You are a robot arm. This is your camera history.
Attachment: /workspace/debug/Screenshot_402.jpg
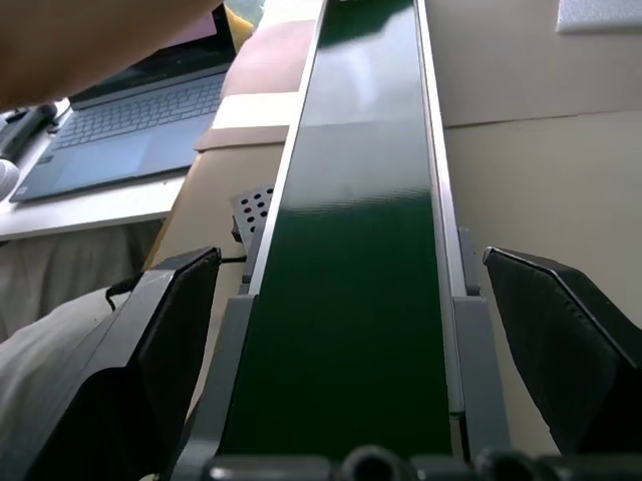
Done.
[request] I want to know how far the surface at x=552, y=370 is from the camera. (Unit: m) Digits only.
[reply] 0.075
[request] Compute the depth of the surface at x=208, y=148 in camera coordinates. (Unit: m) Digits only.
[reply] 0.349
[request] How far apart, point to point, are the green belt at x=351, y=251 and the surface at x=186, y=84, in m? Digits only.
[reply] 0.512
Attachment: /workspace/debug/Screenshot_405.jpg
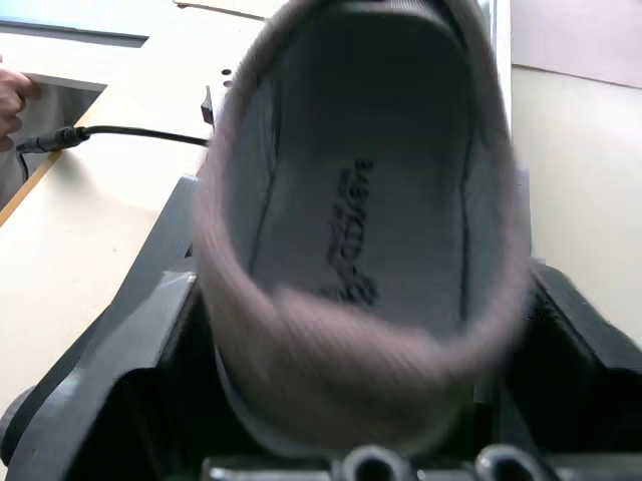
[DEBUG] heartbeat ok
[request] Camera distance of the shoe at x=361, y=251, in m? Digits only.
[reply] 0.086
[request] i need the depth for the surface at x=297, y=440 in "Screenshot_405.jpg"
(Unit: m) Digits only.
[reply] 0.063
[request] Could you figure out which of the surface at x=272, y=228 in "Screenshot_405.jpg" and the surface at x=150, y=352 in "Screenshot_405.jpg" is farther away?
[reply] surface at x=272, y=228 in "Screenshot_405.jpg"
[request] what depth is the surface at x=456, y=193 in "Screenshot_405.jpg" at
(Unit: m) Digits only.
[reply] 0.089
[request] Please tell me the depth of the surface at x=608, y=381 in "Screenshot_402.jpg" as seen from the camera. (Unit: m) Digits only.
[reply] 0.061
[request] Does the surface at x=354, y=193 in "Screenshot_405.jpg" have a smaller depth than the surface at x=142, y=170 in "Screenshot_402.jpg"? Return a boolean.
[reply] true
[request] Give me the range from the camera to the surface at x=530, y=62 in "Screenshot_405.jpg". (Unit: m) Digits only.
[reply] 0.264
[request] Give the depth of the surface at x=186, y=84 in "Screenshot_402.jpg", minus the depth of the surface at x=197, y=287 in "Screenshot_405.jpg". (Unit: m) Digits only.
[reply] 0.491
